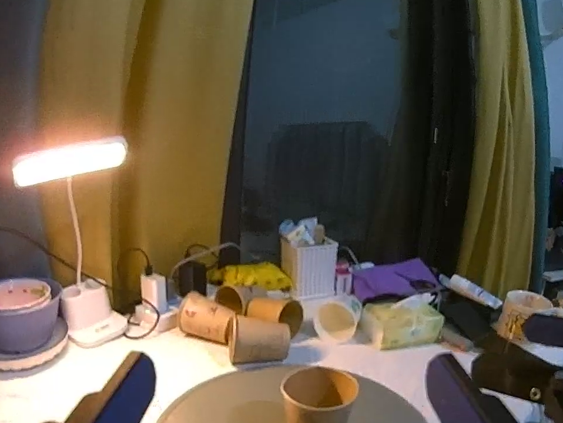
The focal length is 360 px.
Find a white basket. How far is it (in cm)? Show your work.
Location: (311, 265)
Edge pixels: (282, 268), (335, 269)
Size in pixels = √((335 - 282)² + (269 - 268)²) = 53 px
Actual size ≈ 11.3 cm
Distance = focal length · actual size / size in pixels = 360 · 11.3 / 53 = 76.8 cm
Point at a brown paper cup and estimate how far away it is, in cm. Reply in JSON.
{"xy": [318, 395], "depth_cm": 35.9}
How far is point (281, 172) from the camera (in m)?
0.89
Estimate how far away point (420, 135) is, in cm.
123.6
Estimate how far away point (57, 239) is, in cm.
50.7
